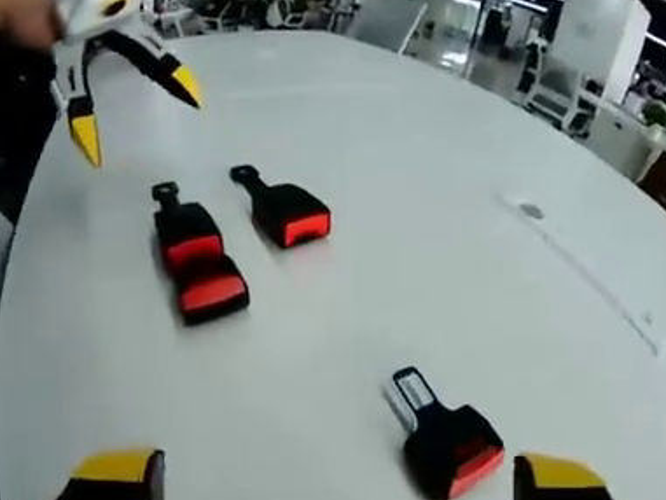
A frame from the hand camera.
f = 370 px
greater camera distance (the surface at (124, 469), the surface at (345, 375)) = surface at (345, 375)
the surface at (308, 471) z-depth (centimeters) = 18
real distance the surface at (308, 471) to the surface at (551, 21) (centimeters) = 554
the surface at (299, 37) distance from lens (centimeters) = 144
